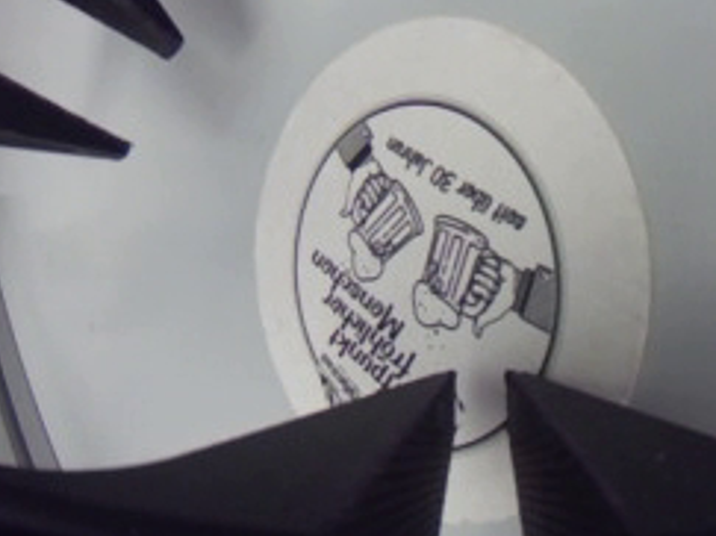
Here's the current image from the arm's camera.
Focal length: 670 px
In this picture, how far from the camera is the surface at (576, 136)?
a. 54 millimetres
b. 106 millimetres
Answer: b
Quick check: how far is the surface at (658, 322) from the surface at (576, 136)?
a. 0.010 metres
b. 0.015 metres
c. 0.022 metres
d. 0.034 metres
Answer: d
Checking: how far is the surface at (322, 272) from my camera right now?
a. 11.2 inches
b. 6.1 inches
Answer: b
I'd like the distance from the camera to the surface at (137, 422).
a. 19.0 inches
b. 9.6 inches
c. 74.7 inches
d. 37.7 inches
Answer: b
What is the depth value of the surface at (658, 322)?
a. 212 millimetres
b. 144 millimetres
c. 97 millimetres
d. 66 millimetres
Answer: c
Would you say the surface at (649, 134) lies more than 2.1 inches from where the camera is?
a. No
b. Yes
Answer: b
